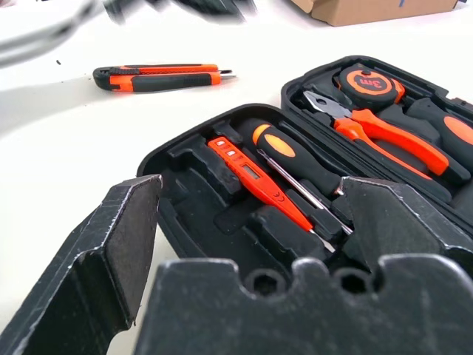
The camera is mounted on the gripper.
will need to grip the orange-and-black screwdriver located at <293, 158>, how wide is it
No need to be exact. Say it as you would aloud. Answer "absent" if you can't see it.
Two centimetres
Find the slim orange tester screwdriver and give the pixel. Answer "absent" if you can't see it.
<249, 176>
